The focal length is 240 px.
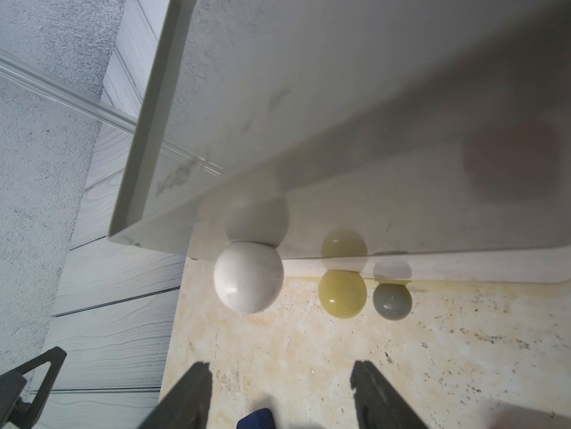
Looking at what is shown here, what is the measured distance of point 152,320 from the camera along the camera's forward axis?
22.47 inches

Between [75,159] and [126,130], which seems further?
[126,130]

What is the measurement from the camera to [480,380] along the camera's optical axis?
0.16 m

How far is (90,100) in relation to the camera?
1.742ft

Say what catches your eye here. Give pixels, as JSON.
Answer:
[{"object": "pale-yellow knob", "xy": [342, 293]}]

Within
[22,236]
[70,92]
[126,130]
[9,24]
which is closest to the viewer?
[9,24]

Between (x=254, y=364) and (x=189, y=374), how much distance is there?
0.28m

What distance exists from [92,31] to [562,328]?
25.68 inches

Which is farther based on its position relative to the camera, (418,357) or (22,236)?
(22,236)

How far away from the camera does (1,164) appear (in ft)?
1.48

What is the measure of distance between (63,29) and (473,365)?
2.223 feet

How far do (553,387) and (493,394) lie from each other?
32 mm

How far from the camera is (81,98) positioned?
52.3 cm

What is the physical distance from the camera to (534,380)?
14.7 cm

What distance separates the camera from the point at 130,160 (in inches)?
5.26

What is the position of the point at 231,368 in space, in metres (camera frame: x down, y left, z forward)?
(0.224, 0.084, 0.359)

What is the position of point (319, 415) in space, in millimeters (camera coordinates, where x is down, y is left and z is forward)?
(196, -36, 240)

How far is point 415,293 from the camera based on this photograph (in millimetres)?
207
